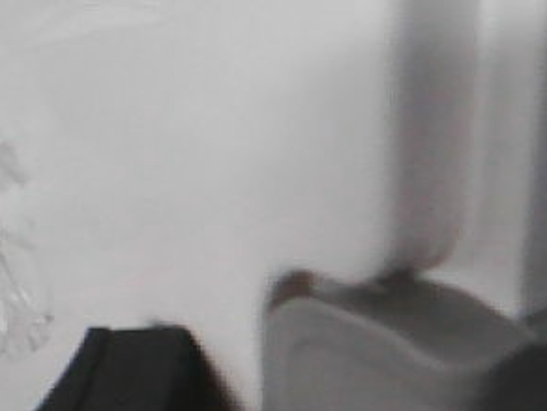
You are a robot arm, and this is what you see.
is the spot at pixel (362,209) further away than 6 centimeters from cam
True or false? true
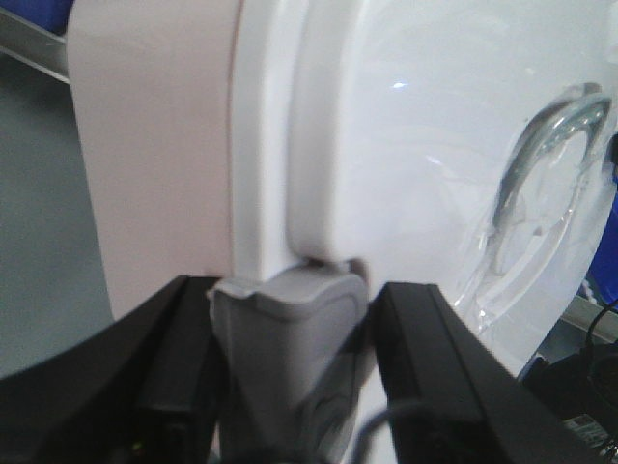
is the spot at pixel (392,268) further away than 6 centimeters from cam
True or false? true
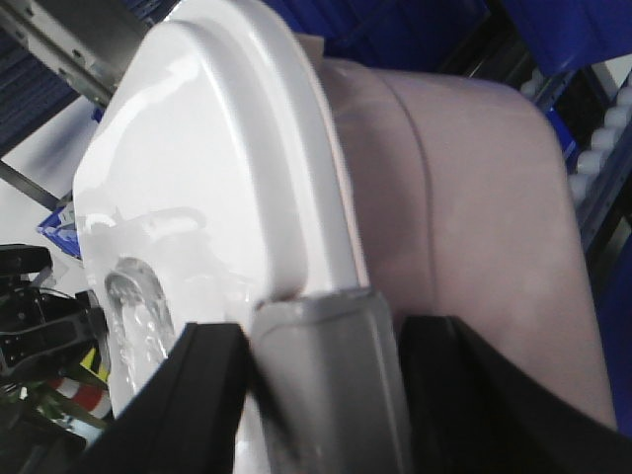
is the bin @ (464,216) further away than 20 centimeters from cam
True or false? false
